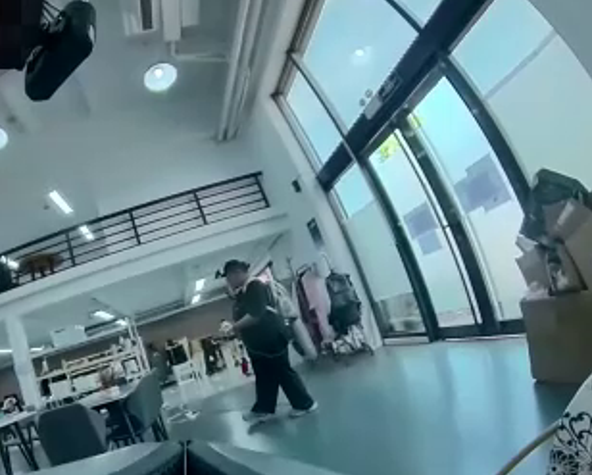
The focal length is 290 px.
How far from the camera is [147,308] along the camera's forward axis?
23.061 feet

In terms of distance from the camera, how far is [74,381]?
3.307 m

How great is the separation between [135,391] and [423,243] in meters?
3.287

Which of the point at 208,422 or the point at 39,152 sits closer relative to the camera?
the point at 208,422

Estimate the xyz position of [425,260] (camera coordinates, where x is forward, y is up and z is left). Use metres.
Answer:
(3.450, -0.221, -1.483)

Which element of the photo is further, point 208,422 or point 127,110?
point 127,110

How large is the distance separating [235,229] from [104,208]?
2.436m

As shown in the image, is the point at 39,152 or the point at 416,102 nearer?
the point at 416,102

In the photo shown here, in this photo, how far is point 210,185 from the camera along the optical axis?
5.350m

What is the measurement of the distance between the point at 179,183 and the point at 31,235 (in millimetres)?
4490

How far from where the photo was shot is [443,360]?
2818 millimetres

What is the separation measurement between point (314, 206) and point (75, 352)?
184.45 inches

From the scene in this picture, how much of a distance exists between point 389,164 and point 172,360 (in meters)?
6.317

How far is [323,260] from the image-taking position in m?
4.177

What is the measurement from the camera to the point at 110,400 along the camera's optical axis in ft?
4.946

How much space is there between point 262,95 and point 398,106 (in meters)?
2.661

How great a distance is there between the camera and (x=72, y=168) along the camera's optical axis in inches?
173.66

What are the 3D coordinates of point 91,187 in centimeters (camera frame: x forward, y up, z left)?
(453.1, 111.7, 366.7)

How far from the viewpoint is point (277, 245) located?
20.030ft

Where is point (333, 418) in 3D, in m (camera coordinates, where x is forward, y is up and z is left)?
(2.333, -1.536, -0.423)

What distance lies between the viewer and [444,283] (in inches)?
128.59
